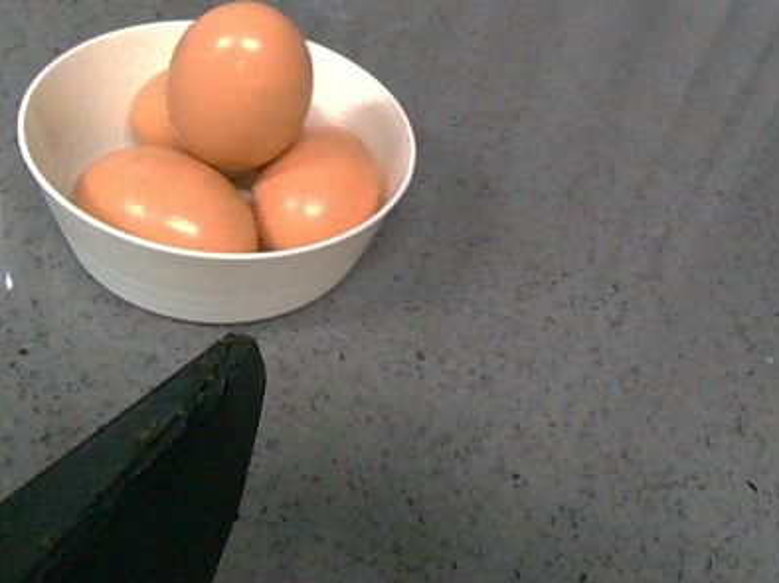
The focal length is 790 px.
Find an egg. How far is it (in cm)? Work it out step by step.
Pixel: (238, 83)
Opposite edges: (239, 0), (239, 168)
Apparent span = 168 − 0 = 168 px
Actual span ≈ 5.2 cm
Depth = focal length × actual span ÷ apparent span = 790 × 5.2 ÷ 168 = 24.5 cm
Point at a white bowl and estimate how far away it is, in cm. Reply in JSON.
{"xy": [72, 123], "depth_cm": 25.1}
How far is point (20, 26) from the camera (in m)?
0.33
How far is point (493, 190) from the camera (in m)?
0.34
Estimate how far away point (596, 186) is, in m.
0.36
